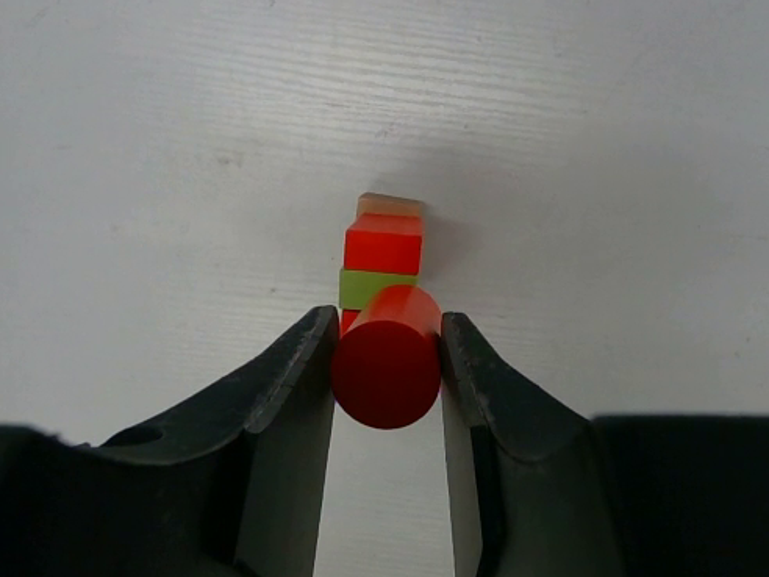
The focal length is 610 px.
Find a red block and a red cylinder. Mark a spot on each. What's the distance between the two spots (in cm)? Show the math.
Red block: pixel (382, 243), depth ≈ 19.3 cm
Red cylinder: pixel (385, 361), depth ≈ 13.1 cm
Offset in the image plane ≈ 2.7 cm
Depth offset = 19.3 − 13.1 = 6.2 cm
Straight-line distance = √(offset in the image plane² + depth offset²) = √(2.7² + 6.2²) = 6.8 cm
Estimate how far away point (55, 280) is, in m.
0.278
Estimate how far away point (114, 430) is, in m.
0.290
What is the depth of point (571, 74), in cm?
25.2
